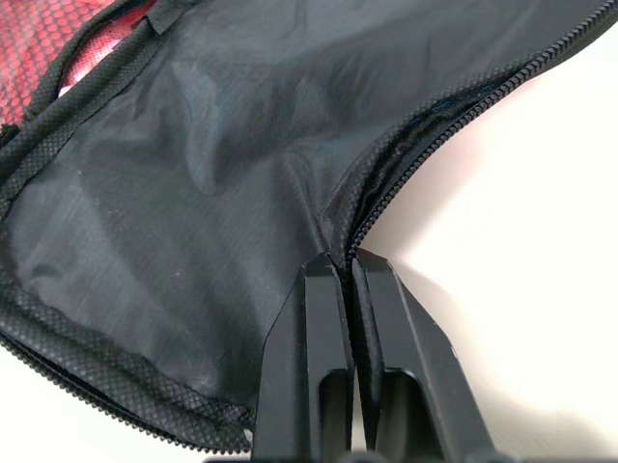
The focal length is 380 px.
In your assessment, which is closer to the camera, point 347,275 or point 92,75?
point 347,275

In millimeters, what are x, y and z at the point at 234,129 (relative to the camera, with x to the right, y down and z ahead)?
(-22, -32, 119)

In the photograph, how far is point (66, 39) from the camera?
0.495 ft

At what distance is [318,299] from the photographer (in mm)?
72

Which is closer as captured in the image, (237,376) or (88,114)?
(237,376)

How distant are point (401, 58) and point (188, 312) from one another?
9.8 centimetres

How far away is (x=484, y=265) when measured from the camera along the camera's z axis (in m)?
0.109

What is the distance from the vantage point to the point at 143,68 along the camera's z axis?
14.2 cm

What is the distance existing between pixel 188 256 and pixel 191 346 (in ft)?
0.083

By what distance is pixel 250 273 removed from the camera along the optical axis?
10.3 centimetres

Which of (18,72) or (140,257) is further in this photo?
(18,72)

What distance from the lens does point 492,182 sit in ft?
0.394

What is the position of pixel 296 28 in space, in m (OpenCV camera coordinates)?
(-0.002, -0.072, 0.135)

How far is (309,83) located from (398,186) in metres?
0.049

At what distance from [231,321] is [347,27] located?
4.06 inches

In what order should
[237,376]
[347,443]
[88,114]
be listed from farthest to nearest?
1. [88,114]
2. [237,376]
3. [347,443]

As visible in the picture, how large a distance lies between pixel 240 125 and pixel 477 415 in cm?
9.9

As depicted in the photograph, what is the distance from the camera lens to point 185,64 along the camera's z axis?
0.138m

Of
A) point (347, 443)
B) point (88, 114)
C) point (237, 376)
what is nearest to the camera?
point (347, 443)

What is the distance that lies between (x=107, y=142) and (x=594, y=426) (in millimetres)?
161

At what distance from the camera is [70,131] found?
134 millimetres

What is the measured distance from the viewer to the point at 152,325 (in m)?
0.095

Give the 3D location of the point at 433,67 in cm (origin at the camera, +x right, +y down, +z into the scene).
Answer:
(3.9, -5.0, 11.4)
